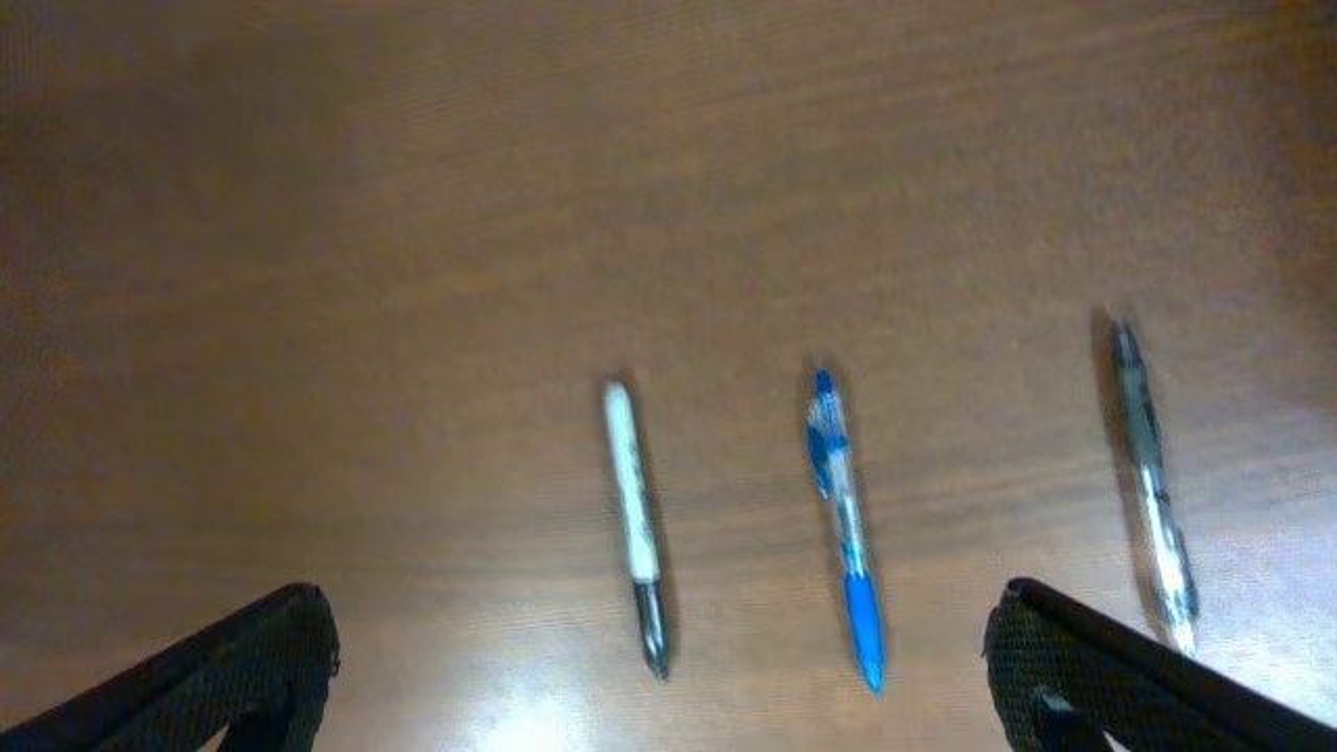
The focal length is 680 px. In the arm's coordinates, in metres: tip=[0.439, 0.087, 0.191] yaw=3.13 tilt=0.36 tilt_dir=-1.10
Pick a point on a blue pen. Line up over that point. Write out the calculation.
Blue pen: pixel (828, 439)
Where the gripper would land: (748, 395)
Gap right in the image ≈ 0.034 m
Gap up in the image ≈ -0.016 m
Image right, in the arm's axes = (cos(yaw), sin(yaw)) = (cos(3.13), sin(3.13)) = (-1.000, 0.012)
Image up, in the arm's axes = (-sin(yaw), cos(yaw)) = (-0.012, -1.000)
Move = gap right × image right + gap up × image up = 0.034 × (-1.000, 0.012) + (-0.016) × (-0.012, -1.000) = (-0.034, 0.016) m
Goal = tip + move = (0.439, 0.087) + (-0.034, 0.016) = (0.405, 0.103) m
Distance to move = √((-0.034)² + 0.016²) = 0.038 m
Lined up to begin with (within 0.02 m)? 0.038 ≥ 0.02, so no
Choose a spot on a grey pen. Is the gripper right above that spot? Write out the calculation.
Grey pen: pixel (638, 525)
Where the gripper would land: (748, 395)
Gap right in the image ≈ -0.046 m
Gap up in the image ≈ -0.058 m
Image right, in the arm's axes = (cos(yaw), sin(yaw)) = (cos(3.13), sin(3.13)) = (-1.000, 0.012)
Image up, in the arm's axes = (-sin(yaw), cos(yaw)) = (-0.012, -1.000)
Move = gap right × image right + gap up × image up = -0.046 × (-1.000, 0.012) + (-0.058) × (-0.012, -1.000) = (0.047, 0.057) m
Goal = tip + move = (0.439, 0.087) + (0.047, 0.057) = (0.486, 0.144) m
Distance to move = √(0.047² + 0.057²) = 0.074 m
Lined up (within 0.02 m)? 0.074 ≥ 0.02, so no
